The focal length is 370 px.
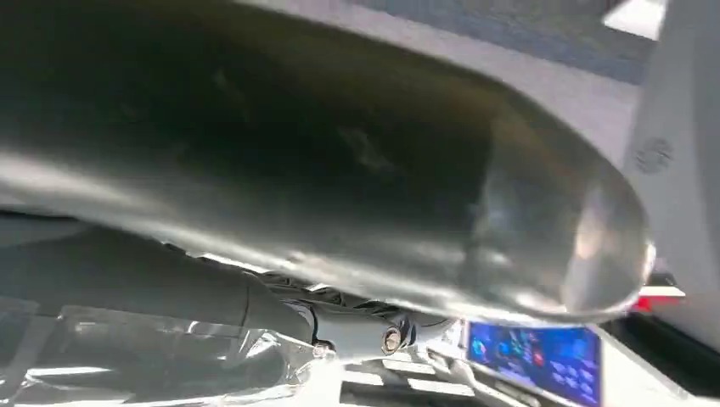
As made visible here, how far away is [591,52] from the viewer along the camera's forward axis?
3.375 ft

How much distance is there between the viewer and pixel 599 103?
97.7cm

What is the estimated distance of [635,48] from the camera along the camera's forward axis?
997 mm

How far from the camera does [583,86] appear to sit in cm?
102.2

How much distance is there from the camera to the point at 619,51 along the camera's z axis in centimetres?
99.8
